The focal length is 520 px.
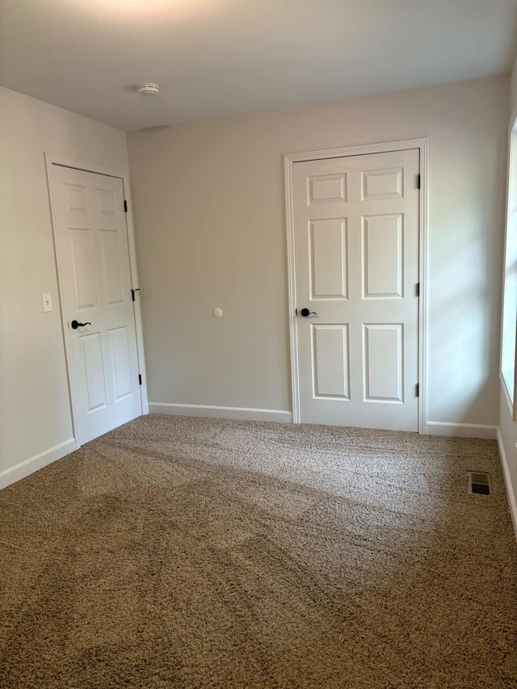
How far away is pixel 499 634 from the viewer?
1848mm

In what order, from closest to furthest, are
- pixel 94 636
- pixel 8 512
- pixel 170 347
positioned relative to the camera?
pixel 94 636 → pixel 8 512 → pixel 170 347

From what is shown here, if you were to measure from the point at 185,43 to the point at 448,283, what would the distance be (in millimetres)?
2278

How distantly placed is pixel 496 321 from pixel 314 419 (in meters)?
1.55

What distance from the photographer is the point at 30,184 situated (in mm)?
3404

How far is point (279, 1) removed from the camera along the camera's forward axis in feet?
7.43

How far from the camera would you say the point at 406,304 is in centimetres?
378

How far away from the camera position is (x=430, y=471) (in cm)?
321

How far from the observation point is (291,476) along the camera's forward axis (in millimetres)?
3236

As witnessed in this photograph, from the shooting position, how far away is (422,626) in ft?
6.23

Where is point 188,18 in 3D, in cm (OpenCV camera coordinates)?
(-32, -150, 237)

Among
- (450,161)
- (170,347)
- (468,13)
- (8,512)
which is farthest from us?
(170,347)

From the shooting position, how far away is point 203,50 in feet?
9.01

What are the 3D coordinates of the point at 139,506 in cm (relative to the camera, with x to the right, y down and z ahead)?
(-67, 92, 292)

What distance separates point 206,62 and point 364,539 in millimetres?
2689

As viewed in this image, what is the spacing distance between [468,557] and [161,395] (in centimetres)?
306

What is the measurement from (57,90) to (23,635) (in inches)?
120

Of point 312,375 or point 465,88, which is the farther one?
point 312,375

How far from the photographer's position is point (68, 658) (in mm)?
1831

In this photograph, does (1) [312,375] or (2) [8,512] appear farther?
(1) [312,375]

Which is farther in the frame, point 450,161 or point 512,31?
point 450,161

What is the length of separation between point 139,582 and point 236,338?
2.39 meters

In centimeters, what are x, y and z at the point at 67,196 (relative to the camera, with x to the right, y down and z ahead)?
(-138, -107, 374)
